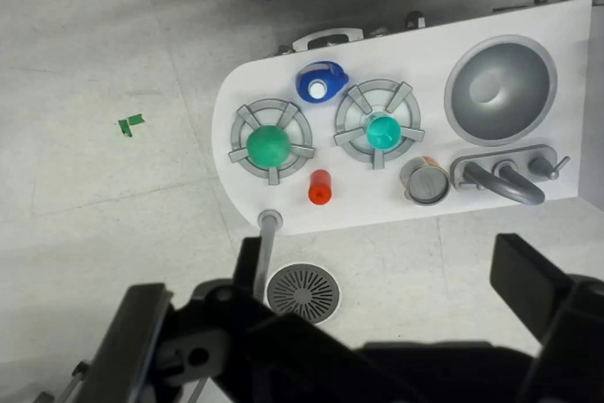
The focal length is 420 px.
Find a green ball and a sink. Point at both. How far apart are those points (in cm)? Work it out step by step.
Green ball: pixel (268, 146), depth ≈ 61.7 cm
Sink: pixel (501, 89), depth ≈ 67.2 cm
Difference in the image plane ≈ 37.9 cm
Depth difference = 67.2 - 61.7 = 5.5 cm
Total distance = √(difference in the image plane² + depth difference²) = √(37.9² + 5.5²) = 38.3 cm
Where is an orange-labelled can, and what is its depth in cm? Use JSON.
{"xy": [426, 180], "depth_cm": 64.0}
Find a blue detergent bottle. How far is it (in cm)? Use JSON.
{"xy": [319, 82], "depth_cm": 55.0}
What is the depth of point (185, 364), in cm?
11.3
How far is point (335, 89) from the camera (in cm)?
57.1
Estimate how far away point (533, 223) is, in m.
1.240
